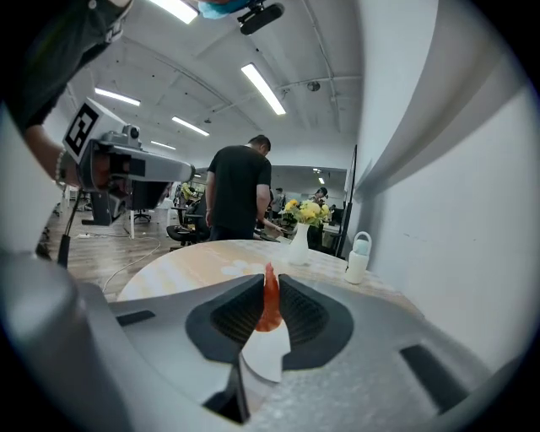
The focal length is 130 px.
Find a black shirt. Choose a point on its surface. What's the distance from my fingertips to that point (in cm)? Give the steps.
Where the fingertips would meet: at (263, 273), depth ≈ 10.7 cm
Black shirt: at (238, 190), depth ≈ 86.4 cm
Ahead = object depth − fingertip depth = 86.4 − 10.7 = 75.7 cm
Right of the fingertips ≈ -22.4 cm
Down from the fingertips ≈ -21.4 cm
Straight-line distance = √(ahead² + right² + down²) = √(75.7² + (-22.4)² + (-21.4)²) = 81.8 cm
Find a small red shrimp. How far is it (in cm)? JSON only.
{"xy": [270, 303], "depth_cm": 9.6}
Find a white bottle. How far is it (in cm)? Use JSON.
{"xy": [359, 257], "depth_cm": 45.0}
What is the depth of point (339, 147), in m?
2.78
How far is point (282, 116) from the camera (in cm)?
298.1
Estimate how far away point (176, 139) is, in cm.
530.1
